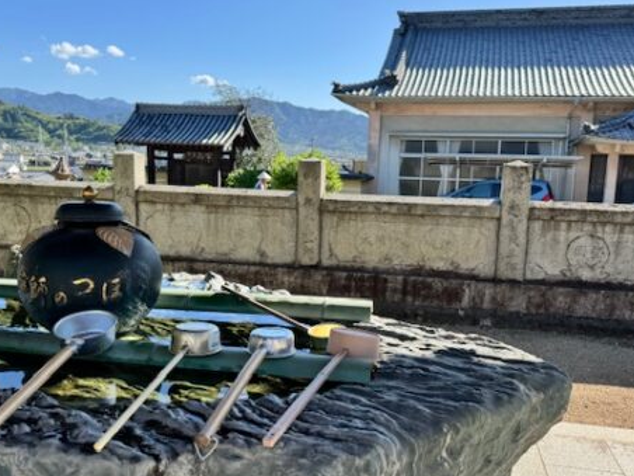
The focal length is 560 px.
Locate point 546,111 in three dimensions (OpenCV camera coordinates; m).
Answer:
(6.37, -3.50, 15.53)

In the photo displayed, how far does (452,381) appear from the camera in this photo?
205 centimetres

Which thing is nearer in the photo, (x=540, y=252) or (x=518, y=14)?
(x=540, y=252)

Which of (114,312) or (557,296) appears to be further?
(557,296)

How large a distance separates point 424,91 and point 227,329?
1448 cm

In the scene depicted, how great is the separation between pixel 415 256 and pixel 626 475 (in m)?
3.60

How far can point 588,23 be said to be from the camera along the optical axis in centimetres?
1876

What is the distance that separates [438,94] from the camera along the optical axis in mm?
15705

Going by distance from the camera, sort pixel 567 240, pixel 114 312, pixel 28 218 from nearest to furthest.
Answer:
pixel 114 312
pixel 567 240
pixel 28 218

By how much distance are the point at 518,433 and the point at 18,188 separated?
7.21 meters

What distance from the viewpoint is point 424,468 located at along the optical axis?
1634 mm

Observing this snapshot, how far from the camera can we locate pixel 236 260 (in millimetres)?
6971

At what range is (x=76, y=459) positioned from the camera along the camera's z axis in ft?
4.75

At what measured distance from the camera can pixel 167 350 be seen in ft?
6.54

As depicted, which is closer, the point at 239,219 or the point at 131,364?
the point at 131,364

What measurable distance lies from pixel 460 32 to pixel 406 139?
17.9 feet

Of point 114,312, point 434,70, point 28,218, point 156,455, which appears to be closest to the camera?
point 156,455

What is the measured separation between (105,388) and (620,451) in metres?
3.21

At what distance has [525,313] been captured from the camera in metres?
6.33

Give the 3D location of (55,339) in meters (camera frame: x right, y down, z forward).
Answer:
(-0.98, 0.38, 2.07)

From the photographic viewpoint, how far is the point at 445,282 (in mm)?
6488

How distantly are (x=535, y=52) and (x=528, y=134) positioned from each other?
3.73m

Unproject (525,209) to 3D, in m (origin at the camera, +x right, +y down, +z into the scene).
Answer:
(2.33, -0.31, 6.23)
